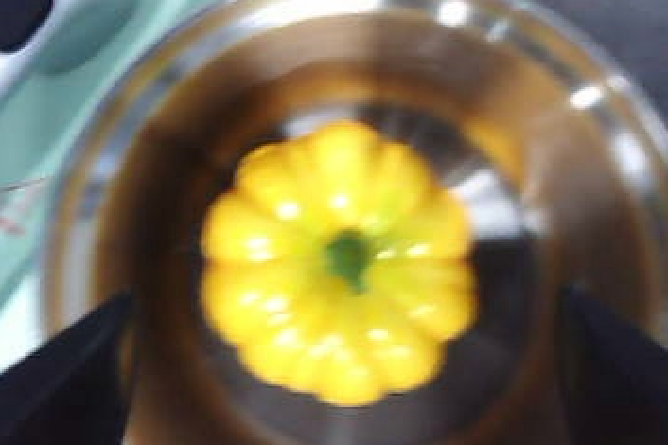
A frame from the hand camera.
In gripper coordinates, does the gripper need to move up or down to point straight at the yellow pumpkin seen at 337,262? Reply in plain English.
To aim directly at the yellow pumpkin seen at 337,262, the end effector must shift, in its own frame, down.
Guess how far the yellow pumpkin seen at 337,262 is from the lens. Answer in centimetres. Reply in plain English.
The depth of the yellow pumpkin seen at 337,262 is 22.9 cm.
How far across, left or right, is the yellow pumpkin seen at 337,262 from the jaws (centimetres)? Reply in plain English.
Seen from the wrist camera, the yellow pumpkin seen at 337,262 is offset from the fingertips by 0.2 cm to the left.
